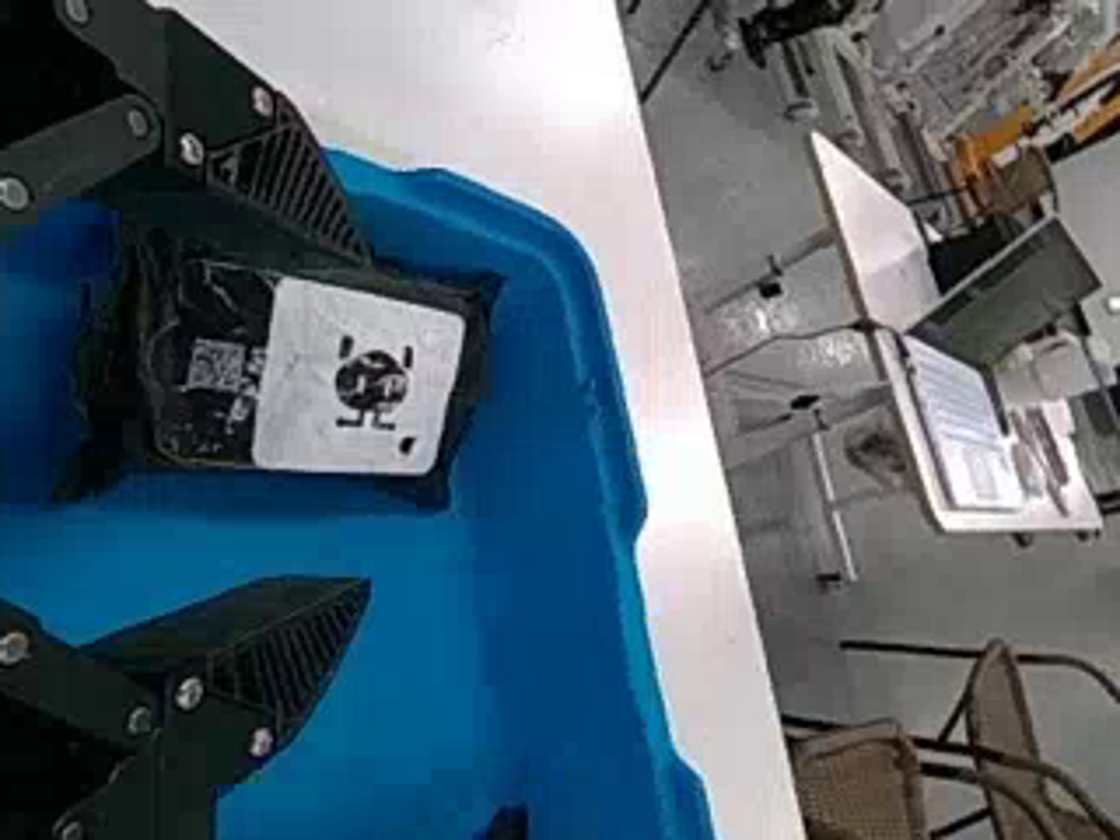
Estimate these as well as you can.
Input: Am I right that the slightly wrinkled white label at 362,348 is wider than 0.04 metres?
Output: yes
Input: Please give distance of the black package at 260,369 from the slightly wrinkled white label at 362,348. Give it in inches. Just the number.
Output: 1.2
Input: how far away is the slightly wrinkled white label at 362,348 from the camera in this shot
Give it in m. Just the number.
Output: 0.234
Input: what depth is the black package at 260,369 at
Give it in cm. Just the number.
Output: 21.2
